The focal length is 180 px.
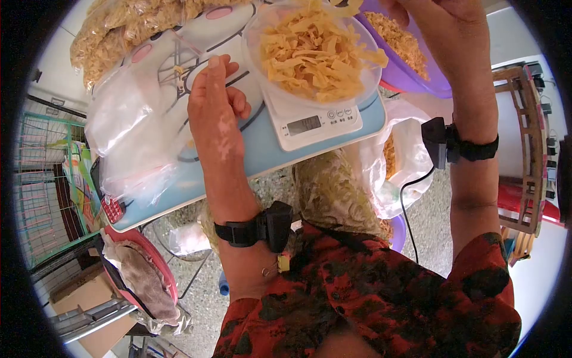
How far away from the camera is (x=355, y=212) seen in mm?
360

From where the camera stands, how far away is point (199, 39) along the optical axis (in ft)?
0.777

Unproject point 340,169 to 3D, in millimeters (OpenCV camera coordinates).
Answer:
(91, -18, 350)

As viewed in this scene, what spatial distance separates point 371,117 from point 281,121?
0.160 m

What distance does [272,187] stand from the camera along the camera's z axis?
795 millimetres

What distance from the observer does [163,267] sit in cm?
32.3

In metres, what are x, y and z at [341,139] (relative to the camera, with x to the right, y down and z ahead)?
(0.075, -0.061, 0.276)

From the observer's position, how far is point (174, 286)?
347 millimetres

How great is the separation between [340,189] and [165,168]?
31.1 centimetres

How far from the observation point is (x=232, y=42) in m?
0.234

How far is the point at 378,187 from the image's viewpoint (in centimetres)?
43.2

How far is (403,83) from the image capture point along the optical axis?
0.309 meters

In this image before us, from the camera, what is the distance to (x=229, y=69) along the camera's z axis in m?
0.200

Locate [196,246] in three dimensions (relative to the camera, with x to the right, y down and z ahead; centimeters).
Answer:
(-41.4, 28.9, 67.1)
